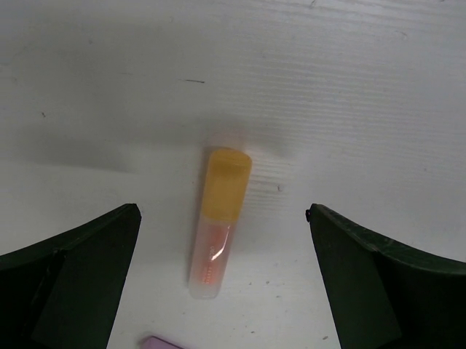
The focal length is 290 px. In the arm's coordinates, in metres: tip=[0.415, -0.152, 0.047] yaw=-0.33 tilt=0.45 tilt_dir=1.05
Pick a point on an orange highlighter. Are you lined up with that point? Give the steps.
Orange highlighter: pixel (228, 169)
Where the gripper would land: (222, 198)
Error right in the image ≈ 0.004 m
Error up in the image ≈ 0.018 m
Image right, in the arm's axes = (cos(yaw), sin(yaw)) = (cos(-0.33), sin(-0.33)) = (0.946, -0.324)
Image up, in the arm's axes = (-sin(yaw), cos(yaw)) = (0.324, 0.946)
Move = error right * image right + error up * image up = 0.004 * (0.946, -0.324) + 0.018 * (0.324, 0.946) = (0.010, 0.016) m
Target = tip + move = (0.415, -0.152) + (0.010, 0.016) = (0.425, -0.136) m
Distance to move = sqrt(0.010^2 + 0.016^2) = 0.019 m
Lined up (within 0.02 m)? 0.019 < 0.02, so yes
